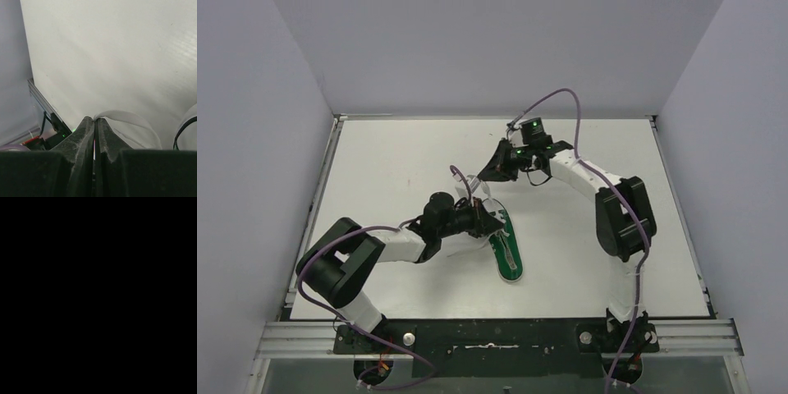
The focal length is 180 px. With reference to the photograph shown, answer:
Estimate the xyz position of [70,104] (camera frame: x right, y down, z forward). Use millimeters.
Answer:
(-70, 16, 449)

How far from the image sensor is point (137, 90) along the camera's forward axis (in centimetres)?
24.2

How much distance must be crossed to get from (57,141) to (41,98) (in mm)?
188

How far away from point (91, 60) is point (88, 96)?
0.081 metres

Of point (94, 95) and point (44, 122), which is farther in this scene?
point (44, 122)

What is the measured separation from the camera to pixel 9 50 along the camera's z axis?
57.4 cm

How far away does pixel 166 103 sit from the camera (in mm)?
212

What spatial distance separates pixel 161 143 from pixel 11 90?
60.2 centimetres

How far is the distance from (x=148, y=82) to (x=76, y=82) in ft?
0.629

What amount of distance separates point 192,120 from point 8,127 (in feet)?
2.558

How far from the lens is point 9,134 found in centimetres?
79.5

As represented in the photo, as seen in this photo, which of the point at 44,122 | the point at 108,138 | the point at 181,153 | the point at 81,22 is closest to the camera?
the point at 181,153

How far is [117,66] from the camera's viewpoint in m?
0.255

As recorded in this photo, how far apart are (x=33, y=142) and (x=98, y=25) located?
1.218 feet

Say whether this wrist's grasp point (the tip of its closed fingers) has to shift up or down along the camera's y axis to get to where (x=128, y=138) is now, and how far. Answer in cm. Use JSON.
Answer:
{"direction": "down", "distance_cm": 4.3}

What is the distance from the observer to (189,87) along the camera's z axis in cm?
18.0

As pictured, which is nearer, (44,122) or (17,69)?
(17,69)

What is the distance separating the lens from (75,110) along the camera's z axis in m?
0.440

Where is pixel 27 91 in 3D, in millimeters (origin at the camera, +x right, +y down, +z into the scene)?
(-287, -29, 719)

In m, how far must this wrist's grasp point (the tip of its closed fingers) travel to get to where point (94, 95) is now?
0.189

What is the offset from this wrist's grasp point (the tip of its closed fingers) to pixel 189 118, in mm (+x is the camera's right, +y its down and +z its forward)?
(83, 0, 5)

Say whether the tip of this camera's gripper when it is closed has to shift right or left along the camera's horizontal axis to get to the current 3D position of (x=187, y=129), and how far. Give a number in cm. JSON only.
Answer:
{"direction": "right", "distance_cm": 8.2}

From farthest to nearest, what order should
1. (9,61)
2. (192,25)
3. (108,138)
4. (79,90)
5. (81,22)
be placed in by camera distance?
(9,61), (79,90), (81,22), (192,25), (108,138)

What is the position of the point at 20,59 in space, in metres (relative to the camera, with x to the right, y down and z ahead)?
(-0.273, -0.136, 0.618)

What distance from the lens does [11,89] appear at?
666 mm

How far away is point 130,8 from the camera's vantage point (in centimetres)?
20.1

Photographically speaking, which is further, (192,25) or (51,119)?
(51,119)
